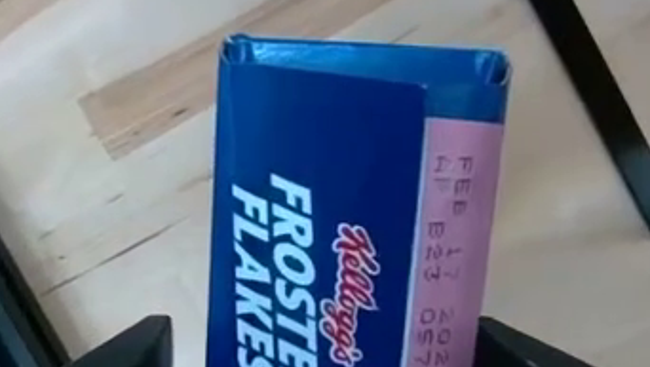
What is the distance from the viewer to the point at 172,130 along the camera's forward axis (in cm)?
21.0

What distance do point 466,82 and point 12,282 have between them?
18.6cm

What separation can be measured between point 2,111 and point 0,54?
0.02 metres

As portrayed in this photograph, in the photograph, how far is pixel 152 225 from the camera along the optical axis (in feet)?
0.69

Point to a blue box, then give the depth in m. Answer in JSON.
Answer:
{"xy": [346, 280], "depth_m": 0.083}

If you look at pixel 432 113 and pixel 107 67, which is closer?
pixel 432 113

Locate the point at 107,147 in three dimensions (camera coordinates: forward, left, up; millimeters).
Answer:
(211, 76, 13)

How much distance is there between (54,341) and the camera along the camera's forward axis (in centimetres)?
21.1

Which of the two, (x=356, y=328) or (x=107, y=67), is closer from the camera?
(x=356, y=328)

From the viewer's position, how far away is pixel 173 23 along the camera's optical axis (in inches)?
8.21

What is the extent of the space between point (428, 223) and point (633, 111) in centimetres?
15.1

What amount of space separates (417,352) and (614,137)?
0.491 ft

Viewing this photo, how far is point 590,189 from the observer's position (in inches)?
8.12

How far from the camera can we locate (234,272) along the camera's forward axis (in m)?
0.09

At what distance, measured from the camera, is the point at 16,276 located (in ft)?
0.69

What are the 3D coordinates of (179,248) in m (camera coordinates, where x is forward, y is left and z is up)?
(0.211, 0.051, -0.023)

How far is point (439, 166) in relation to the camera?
82 mm
